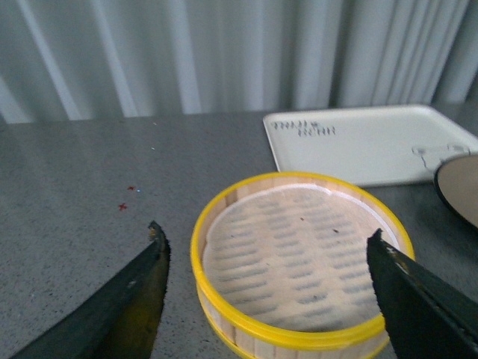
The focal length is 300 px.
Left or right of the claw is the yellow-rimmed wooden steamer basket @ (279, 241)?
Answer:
right
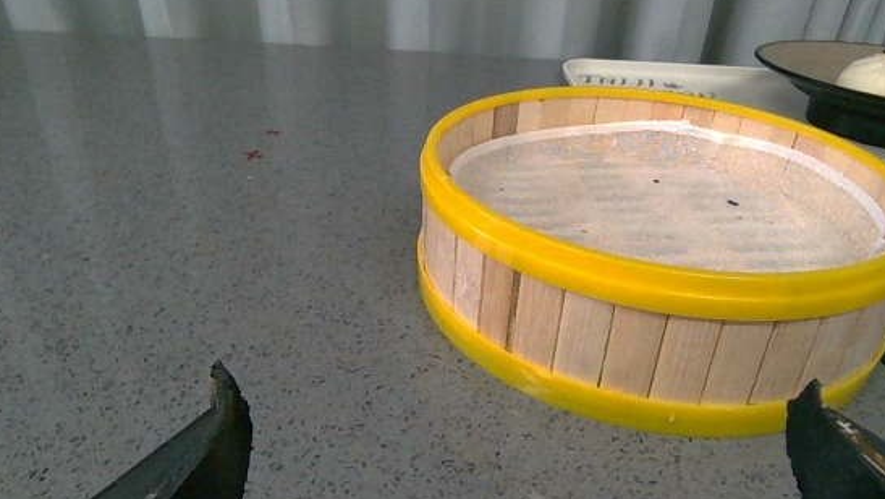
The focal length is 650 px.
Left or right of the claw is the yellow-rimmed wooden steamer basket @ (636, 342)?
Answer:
right
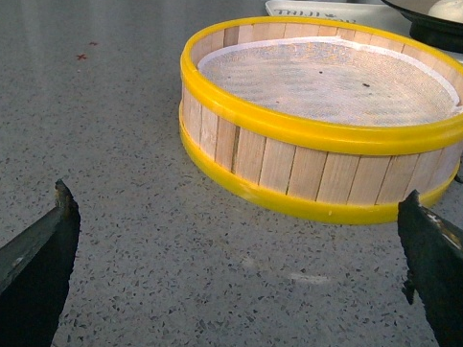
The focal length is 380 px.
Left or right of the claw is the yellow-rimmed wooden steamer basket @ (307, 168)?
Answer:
right
